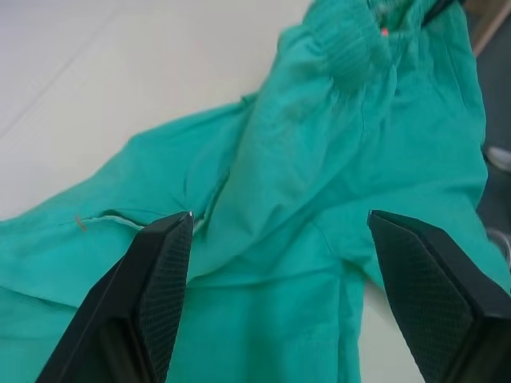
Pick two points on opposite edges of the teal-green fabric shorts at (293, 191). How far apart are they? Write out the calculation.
Real span ≈ 29.2 cm
Edges: (65, 191), (481, 191)
Span in pixels = 481 − 65 = 416 px
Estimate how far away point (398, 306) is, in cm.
8.4
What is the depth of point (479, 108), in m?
0.254
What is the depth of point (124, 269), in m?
0.067
